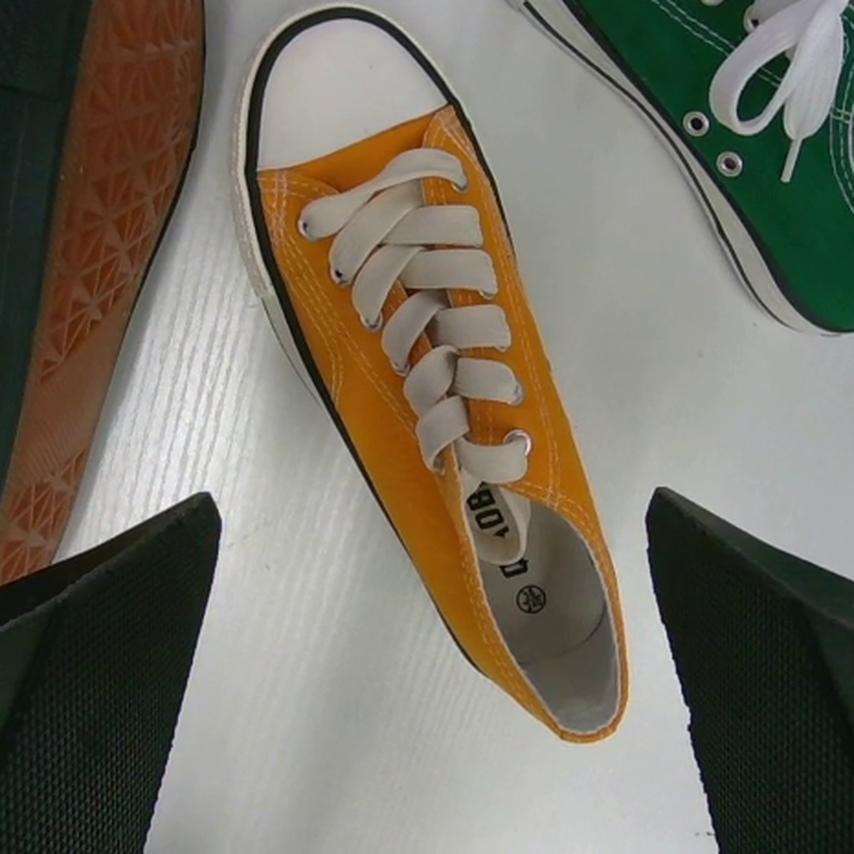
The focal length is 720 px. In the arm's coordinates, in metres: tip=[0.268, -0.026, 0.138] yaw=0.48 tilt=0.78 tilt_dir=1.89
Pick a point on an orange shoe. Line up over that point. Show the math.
Orange shoe: at (373, 224)
Going straight down, the gripper lands at: (390, 445)
Error right in the picture: about -0.005 m
Error up in the picture: about 0.068 m
Picture right, in the arm's axes = (cos(yaw), sin(yaw)) = (cos(0.48), sin(0.48)) = (0.887, 0.462)
Picture up, in the arm's axes = (-sin(yaw), cos(yaw)) = (-0.462, 0.887)
Move = error right * picture right + error up * picture up = -0.005 * (0.887, 0.462) + 0.068 * (-0.462, 0.887) = (-0.036, 0.058) m
New position = tip + move = (0.268, -0.026) + (-0.036, 0.058) = (0.232, 0.032) m
Length of the move = sqrt((-0.036)^2 + 0.058^2) = 0.068 m
Already lined up (within 0.02 m)? 0.068 >= 0.02, so no
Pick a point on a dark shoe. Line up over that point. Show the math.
Dark shoe: at (17, 111)
Going straight down, the gripper lands at: (390, 445)
Error right in the picture: about -0.088 m
Error up in the picture: about 0.087 m
Picture right, in the arm's axes = (cos(yaw), sin(yaw)) = (cos(0.48), sin(0.48)) = (0.887, 0.462)
Picture up, in the arm's axes = (-sin(yaw), cos(yaw)) = (-0.462, 0.887)
Move = error right * picture right + error up * picture up = -0.088 * (0.887, 0.462) + 0.087 * (-0.462, 0.887) = (-0.118, 0.037) m
New position = tip + move = (0.268, -0.026) + (-0.118, 0.037) = (0.150, 0.011) m
Length of the move = sqrt((-0.118)^2 + 0.037^2) = 0.124 m
Already lined up (within 0.02 m)? 0.124 >= 0.02, so no
